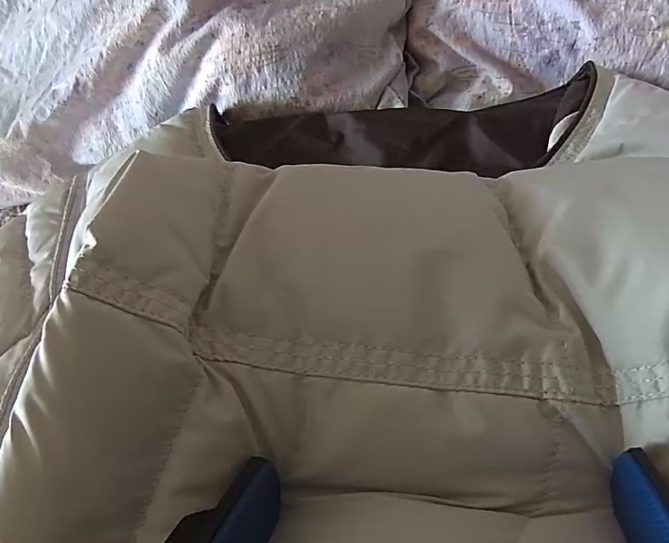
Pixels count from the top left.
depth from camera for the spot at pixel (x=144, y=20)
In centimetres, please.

26.2

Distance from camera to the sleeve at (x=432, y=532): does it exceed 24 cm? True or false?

false

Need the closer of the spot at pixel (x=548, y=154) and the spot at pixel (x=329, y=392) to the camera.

spot at pixel (x=329, y=392)

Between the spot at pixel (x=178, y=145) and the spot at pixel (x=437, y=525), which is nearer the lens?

spot at pixel (x=437, y=525)

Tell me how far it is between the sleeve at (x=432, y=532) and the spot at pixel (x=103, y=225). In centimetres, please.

10.7

